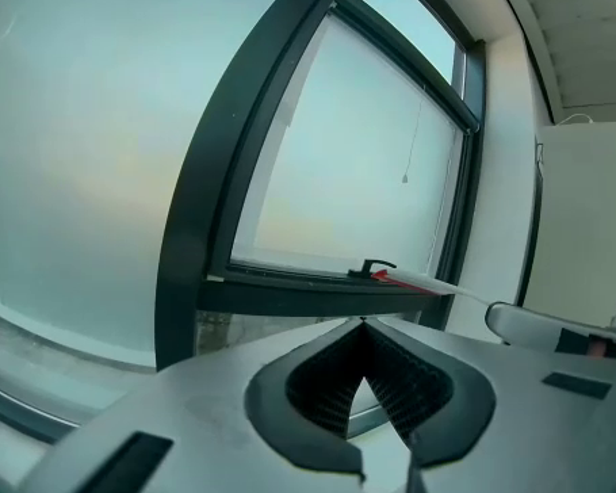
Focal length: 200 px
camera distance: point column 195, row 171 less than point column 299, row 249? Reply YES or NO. YES
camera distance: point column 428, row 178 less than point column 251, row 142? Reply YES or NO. NO
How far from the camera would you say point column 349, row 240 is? About 61 centimeters
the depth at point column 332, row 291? About 55 centimeters
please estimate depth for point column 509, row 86 About 49 centimeters
